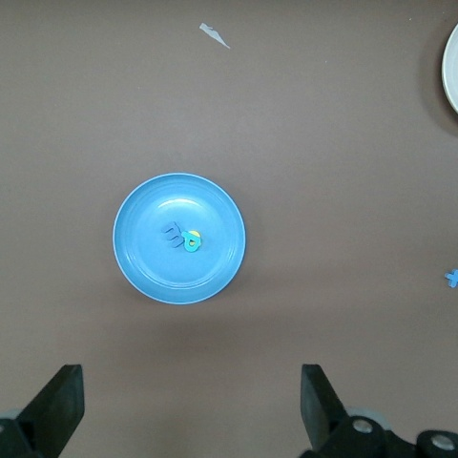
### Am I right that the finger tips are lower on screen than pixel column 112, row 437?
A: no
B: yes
A: no

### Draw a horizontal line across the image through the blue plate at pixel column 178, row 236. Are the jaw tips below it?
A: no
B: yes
B: yes

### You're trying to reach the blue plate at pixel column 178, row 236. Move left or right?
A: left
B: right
A: left

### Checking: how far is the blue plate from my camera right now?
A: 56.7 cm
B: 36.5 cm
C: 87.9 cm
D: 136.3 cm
A: 56.7 cm

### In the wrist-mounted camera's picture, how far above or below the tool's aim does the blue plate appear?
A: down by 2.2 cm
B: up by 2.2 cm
B: up by 2.2 cm

